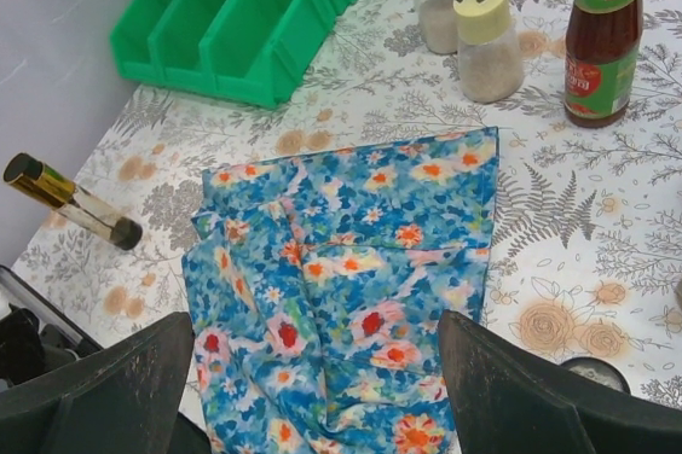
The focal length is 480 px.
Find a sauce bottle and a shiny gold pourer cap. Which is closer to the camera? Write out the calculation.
Sauce bottle: at (606, 16), depth ≈ 34.0 cm
Shiny gold pourer cap: at (25, 173), depth ≈ 50.4 cm
Compare the depths: 34.0 < 50.4
Closer: sauce bottle
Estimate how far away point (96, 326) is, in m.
0.609
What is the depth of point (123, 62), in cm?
77.6
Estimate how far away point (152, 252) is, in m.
0.620
